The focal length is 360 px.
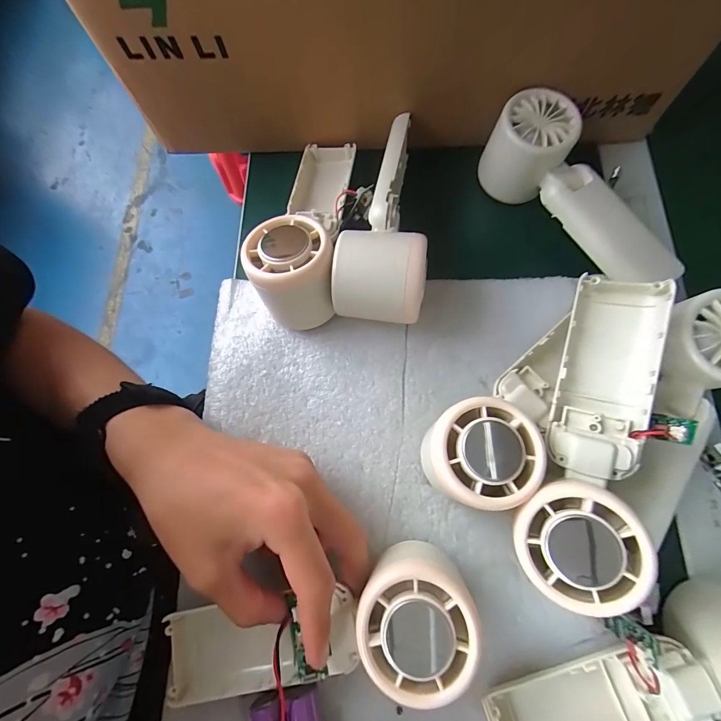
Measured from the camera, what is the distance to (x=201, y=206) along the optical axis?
3.938ft

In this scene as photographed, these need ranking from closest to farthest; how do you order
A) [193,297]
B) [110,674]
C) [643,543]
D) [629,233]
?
[643,543]
[110,674]
[629,233]
[193,297]

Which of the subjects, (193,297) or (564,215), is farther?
(193,297)

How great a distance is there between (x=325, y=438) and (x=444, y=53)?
10.68 inches

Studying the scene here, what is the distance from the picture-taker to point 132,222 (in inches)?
45.20

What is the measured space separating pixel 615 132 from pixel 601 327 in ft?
0.669

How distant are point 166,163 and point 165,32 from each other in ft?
3.780

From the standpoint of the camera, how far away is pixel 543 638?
20.2 centimetres

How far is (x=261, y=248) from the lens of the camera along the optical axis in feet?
0.712

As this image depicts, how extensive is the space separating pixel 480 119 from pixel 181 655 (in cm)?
41.7

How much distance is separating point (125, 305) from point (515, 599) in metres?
1.225

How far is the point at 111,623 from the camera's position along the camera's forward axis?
0.735 ft

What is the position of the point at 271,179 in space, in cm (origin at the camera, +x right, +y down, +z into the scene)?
(-7.8, -15.7, 31.5)

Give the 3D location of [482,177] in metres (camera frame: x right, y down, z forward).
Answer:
(0.098, -0.147, 0.292)

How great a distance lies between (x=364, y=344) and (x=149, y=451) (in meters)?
0.142

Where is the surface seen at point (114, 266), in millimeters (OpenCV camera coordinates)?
(-777, -298, 1145)

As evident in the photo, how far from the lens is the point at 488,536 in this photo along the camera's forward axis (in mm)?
219

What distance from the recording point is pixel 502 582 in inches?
8.32

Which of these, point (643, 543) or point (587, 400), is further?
point (587, 400)

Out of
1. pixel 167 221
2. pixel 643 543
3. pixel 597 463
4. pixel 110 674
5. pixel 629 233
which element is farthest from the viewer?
pixel 167 221

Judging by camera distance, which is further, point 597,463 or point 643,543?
point 597,463

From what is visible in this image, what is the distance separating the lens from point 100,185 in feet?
4.078

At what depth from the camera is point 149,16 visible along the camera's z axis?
21.2cm
